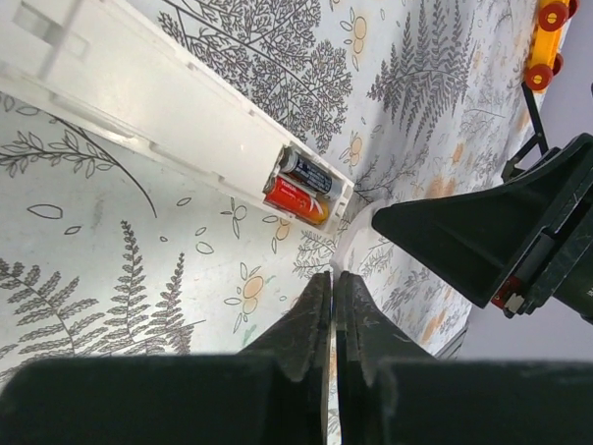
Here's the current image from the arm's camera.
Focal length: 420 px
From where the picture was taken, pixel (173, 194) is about 5.9in away.
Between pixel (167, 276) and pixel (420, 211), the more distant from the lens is pixel (420, 211).
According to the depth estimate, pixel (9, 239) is 4.6in from the camera.
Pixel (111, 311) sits 5.8in from the camera.
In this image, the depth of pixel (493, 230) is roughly 8.2in.
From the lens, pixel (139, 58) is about 4.0in away.
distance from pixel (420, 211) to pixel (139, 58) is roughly 6.7in
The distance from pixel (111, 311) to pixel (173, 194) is 1.7in.
